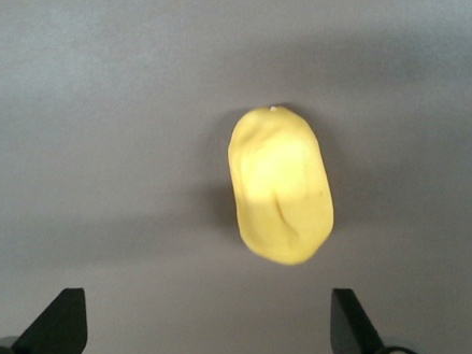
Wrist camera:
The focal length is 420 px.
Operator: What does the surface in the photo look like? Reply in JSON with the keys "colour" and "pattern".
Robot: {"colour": "grey", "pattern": "plain"}
Operator: What lateral offset separates the point seen at (281, 185) from the gripper's fingertips (inches)? Reply in plain English.
Robot: Roughly 1.3 inches to the right for the point seen at (281, 185).
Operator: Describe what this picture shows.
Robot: A smooth, yellow, rounded oblong lump lies on a plain grey surface, with two black gripper fingers at the bottom edge.
Operator: Would the gripper still be short of the point seen at (281, 185) after advancing 4.3 inches in the direction it points? True or false?
Robot: False
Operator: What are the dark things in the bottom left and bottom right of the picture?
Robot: They are the black fingers of the gripper.
